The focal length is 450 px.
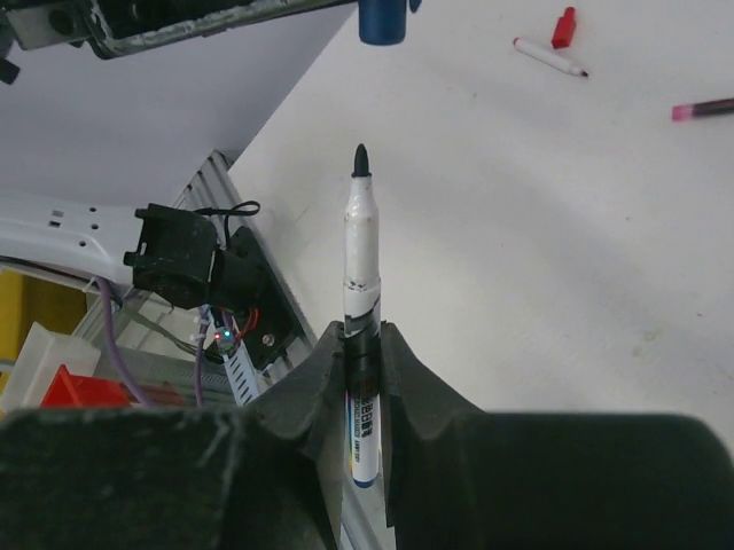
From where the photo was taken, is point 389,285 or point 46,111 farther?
point 46,111

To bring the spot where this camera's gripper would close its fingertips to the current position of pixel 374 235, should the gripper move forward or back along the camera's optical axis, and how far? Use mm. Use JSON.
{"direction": "back", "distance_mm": 41}

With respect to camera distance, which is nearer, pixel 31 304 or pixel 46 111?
pixel 46 111

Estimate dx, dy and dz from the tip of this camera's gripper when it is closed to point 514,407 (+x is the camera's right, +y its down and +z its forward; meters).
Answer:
(0.102, 0.072, 0.158)

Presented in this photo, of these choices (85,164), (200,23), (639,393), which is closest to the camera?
(200,23)

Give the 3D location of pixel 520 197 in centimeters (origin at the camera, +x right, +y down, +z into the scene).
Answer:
(12.2, -6.5, 35.8)

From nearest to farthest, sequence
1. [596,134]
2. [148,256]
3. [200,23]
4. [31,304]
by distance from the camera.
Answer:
[200,23]
[596,134]
[148,256]
[31,304]

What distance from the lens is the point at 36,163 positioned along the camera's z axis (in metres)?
0.616

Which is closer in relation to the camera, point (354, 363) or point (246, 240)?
point (354, 363)

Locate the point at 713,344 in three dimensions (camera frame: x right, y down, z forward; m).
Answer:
(0.197, 0.038, 0.252)

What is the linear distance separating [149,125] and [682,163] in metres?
0.661

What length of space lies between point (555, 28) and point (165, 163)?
581 mm

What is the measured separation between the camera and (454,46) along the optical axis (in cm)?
46.2

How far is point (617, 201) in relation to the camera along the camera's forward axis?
311 millimetres

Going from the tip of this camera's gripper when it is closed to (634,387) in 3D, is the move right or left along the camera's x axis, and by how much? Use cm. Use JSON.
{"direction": "right", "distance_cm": 16.3}

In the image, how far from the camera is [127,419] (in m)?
0.034

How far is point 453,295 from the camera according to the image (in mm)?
366

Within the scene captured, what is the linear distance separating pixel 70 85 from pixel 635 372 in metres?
0.707

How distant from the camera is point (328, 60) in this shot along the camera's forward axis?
604mm

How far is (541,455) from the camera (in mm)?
32

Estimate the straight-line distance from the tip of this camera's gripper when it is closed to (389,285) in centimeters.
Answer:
26.2

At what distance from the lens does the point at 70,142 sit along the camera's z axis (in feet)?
2.033

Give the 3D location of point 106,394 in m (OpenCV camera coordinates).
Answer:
(-0.358, 0.159, 0.604)

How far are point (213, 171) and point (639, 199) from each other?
59.4 centimetres

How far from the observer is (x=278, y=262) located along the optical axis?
20.62 inches

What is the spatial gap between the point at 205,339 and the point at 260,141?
0.292 meters

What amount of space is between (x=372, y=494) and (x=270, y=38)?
0.626m
